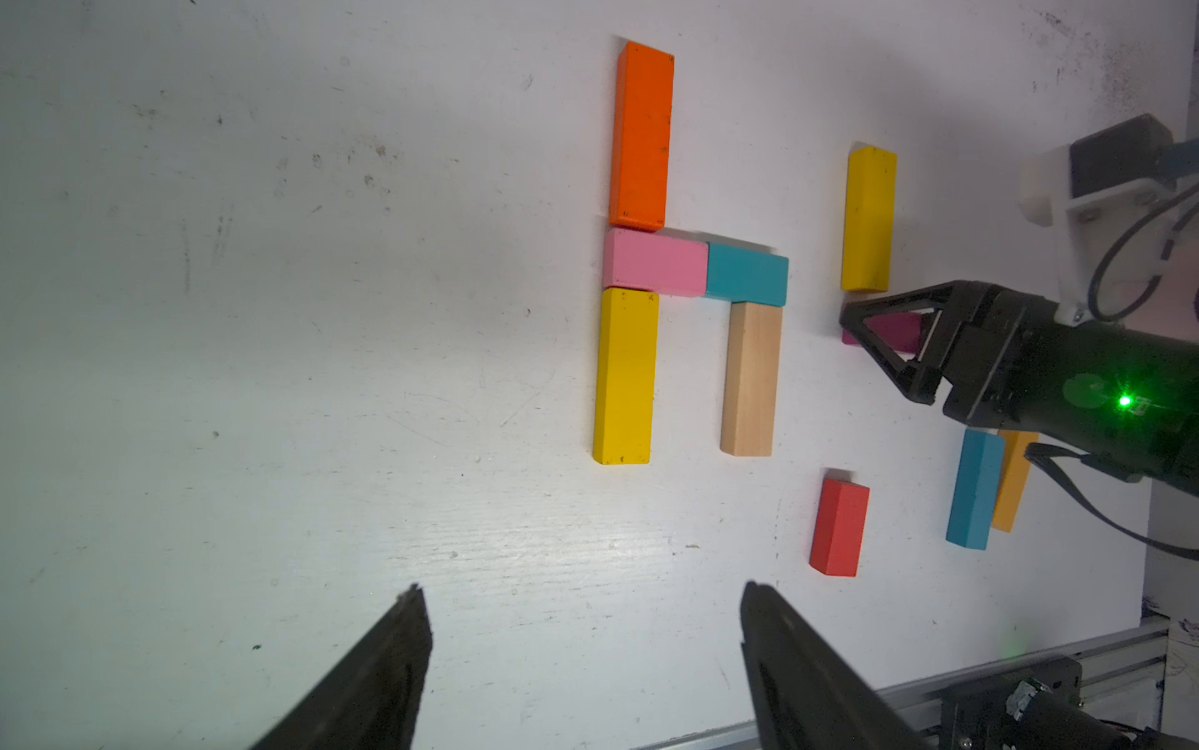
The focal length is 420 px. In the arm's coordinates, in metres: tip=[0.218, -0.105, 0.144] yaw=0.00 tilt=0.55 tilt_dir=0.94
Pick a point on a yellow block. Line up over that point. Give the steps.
Yellow block: at (630, 308)
Spot straight below the gripper: (507, 462)
Gap right in the image ≈ 0.064 m
Gap up in the image ≈ 0.076 m
Image right, in the arm's axes = (cos(yaw), sin(yaw)) = (cos(0.00), sin(0.00)) = (1.000, 0.000)
Image up, in the arm's axes = (-sin(yaw), cos(yaw)) = (0.000, 1.000)
Move = gap right × image right + gap up × image up = 0.064 × (1.000, 0.000) + 0.076 × (0.000, 1.000) = (0.064, 0.076) m
New position = tip + move = (0.218, -0.105) + (0.064, 0.076) = (0.282, -0.029) m
Length of the move = √(0.064² + 0.076²) = 0.099 m
Lined up already (within 0.02 m)? 0.099 ≥ 0.02, so no
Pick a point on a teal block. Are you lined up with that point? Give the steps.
Teal block: at (747, 277)
Spot straight below the gripper: (507, 462)
Gap right in the image ≈ 0.140 m
Gap up in the image ≈ 0.096 m
Image right, in the arm's axes = (cos(yaw), sin(yaw)) = (cos(0.00), sin(0.00)) = (1.000, 0.000)
Image up, in the arm's axes = (-sin(yaw), cos(yaw)) = (0.000, 1.000)
Move = gap right × image right + gap up × image up = 0.140 × (1.000, 0.000) + 0.096 × (0.000, 1.000) = (0.140, 0.096) m
New position = tip + move = (0.218, -0.105) + (0.140, 0.096) = (0.358, -0.009) m
Length of the move = √(0.140² + 0.096²) = 0.170 m
Lined up (within 0.02 m)? 0.170 ≥ 0.02, so no
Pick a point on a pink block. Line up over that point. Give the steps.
Pink block: at (659, 264)
Spot straight below the gripper: (507, 462)
Gap right in the image ≈ 0.081 m
Gap up in the image ≈ 0.099 m
Image right, in the arm's axes = (cos(yaw), sin(yaw)) = (cos(0.00), sin(0.00)) = (1.000, 0.000)
Image up, in the arm's axes = (-sin(yaw), cos(yaw)) = (0.000, 1.000)
Move = gap right × image right + gap up × image up = 0.081 × (1.000, 0.000) + 0.099 × (0.000, 1.000) = (0.081, 0.099) m
New position = tip + move = (0.218, -0.105) + (0.081, 0.099) = (0.299, -0.006) m
Length of the move = √(0.081² + 0.099²) = 0.128 m
Lined up already (within 0.02 m)? 0.128 ≥ 0.02, so no
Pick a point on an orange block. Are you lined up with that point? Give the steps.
Orange block: at (647, 66)
Spot straight below the gripper: (507, 462)
Gap right in the image ≈ 0.073 m
Gap up in the image ≈ 0.197 m
Image right, in the arm's axes = (cos(yaw), sin(yaw)) = (cos(0.00), sin(0.00)) = (1.000, 0.000)
Image up, in the arm's axes = (-sin(yaw), cos(yaw)) = (0.000, 1.000)
Move = gap right × image right + gap up × image up = 0.073 × (1.000, 0.000) + 0.197 × (0.000, 1.000) = (0.073, 0.197) m
New position = tip + move = (0.218, -0.105) + (0.073, 0.197) = (0.291, 0.092) m
Length of the move = √(0.073² + 0.197²) = 0.210 m
Lined up (within 0.02 m)? 0.210 ≥ 0.02, so no
